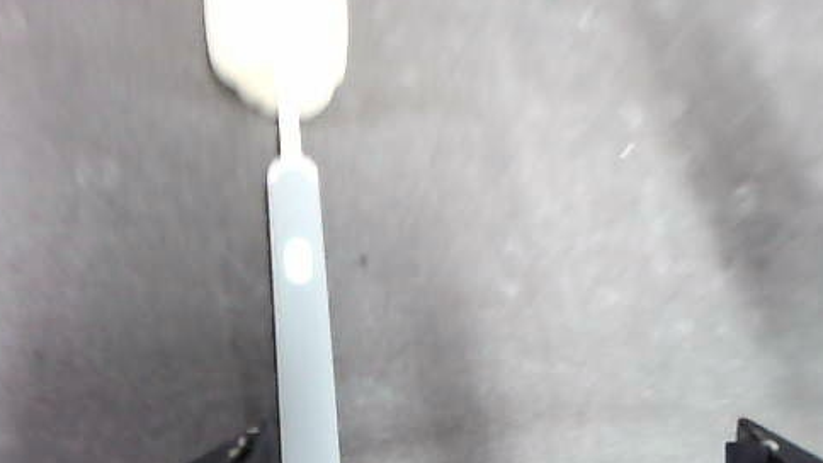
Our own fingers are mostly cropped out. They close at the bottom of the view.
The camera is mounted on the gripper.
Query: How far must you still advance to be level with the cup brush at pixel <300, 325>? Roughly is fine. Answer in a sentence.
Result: Along the gripper's pointing direction, the cup brush at pixel <300, 325> lies ahead of the fingertips by 129 mm.
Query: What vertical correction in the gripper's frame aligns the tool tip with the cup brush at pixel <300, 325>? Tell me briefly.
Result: Move 32 mm down.
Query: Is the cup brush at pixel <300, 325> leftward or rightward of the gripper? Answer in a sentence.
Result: In this image, the cup brush at pixel <300, 325> sits on the gripper's left.
